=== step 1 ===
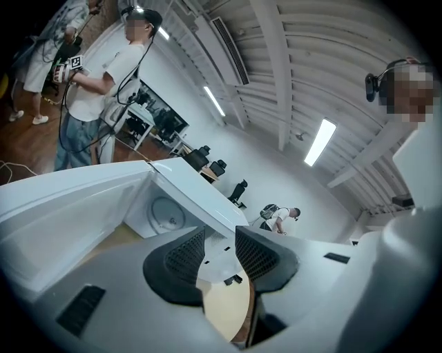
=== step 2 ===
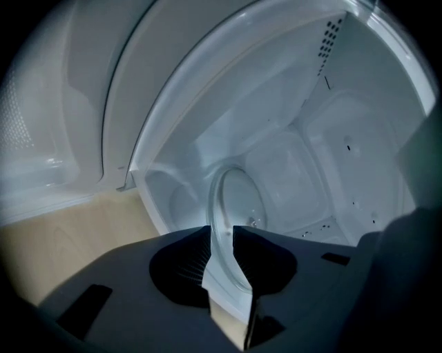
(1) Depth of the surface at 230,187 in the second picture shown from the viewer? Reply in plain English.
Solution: Maybe 0.21 m.
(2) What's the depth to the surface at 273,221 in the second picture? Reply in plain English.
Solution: I'd say 0.27 m.
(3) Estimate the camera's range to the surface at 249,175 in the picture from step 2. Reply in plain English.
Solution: Depth: 0.29 m.
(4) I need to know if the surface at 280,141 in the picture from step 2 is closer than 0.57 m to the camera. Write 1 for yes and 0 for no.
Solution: 1
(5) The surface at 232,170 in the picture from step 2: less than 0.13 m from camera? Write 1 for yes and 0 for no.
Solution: 0
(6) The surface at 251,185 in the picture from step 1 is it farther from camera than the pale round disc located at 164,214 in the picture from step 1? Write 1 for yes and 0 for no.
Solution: 1
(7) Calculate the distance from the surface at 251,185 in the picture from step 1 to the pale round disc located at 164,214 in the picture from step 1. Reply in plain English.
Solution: 2.81 m or so.
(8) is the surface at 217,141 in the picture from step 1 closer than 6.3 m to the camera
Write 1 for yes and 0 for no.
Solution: 1
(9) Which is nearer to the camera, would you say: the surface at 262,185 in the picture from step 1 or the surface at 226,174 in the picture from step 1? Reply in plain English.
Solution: The surface at 262,185 in the picture from step 1, it seems.
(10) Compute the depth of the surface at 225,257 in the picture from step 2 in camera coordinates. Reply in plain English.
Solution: Maybe 0.13 m.
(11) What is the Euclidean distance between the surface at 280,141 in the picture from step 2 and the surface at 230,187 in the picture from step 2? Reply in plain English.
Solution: They're about 0.17 m apart.
